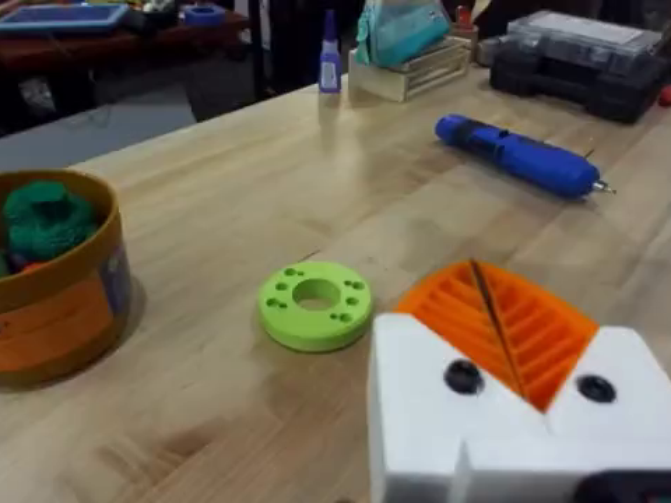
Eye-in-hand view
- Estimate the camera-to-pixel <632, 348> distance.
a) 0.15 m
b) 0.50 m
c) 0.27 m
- a) 0.15 m
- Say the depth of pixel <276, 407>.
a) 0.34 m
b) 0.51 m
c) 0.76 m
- a) 0.34 m
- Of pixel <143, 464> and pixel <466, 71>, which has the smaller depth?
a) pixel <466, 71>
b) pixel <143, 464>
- b) pixel <143, 464>
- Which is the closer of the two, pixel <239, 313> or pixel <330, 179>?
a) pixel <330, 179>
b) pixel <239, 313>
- b) pixel <239, 313>
